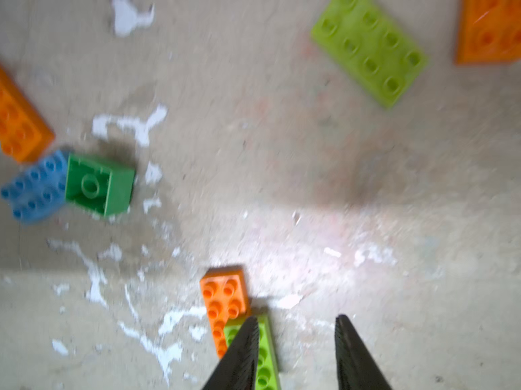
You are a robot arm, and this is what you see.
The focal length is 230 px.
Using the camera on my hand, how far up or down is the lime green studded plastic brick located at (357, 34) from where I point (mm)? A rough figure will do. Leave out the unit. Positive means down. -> -109
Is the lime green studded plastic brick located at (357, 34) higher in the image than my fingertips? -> yes
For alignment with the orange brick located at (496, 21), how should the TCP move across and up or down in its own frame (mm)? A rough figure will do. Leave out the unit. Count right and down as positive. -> (106, -114)
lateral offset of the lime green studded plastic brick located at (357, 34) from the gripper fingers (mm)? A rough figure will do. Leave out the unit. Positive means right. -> 35
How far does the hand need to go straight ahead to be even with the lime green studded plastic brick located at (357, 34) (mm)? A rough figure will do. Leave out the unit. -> 93
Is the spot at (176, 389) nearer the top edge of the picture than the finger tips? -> no
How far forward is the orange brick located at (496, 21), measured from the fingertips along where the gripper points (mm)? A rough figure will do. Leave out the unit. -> 85
